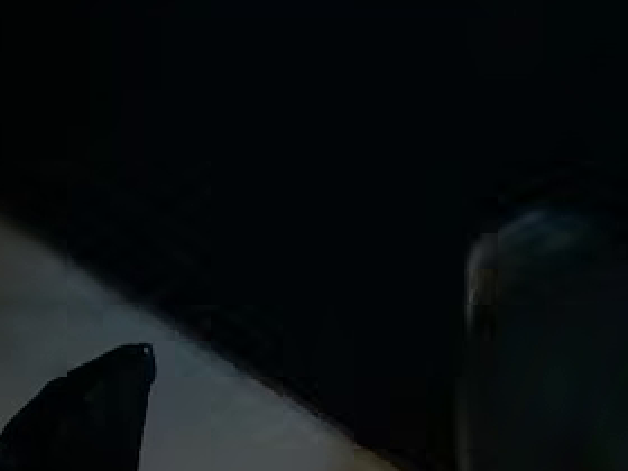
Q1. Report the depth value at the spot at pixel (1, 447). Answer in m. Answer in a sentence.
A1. Its depth is about 0.088m.

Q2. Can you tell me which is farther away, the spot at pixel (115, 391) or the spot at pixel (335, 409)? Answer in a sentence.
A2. The farther one is the spot at pixel (335, 409).

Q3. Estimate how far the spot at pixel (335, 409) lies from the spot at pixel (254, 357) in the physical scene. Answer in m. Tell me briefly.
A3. Roughly 0.070m.

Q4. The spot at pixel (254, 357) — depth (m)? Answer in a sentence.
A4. The depth is 0.652m.

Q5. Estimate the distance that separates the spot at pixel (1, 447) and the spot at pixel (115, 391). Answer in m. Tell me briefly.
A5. Straight line: 0.012m.

